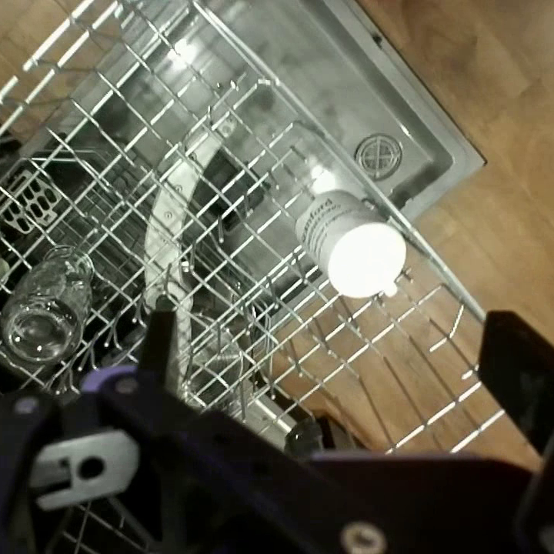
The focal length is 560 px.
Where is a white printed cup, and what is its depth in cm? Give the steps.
Position in the image: (366, 257)
Edges: (325, 275), (378, 219)
Apparent size = √((378 − 325)² + (275 − 219)²) = 77 px
Real size ≈ 7.3 cm
Depth = focal length × real size / apparent size = 560 × 7.3 / 77 = 53.1 cm
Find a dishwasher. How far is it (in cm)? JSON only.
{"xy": [347, 99], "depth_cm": 100.2}
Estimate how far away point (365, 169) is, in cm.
105.0
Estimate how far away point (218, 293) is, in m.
0.705
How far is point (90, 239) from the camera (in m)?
0.660
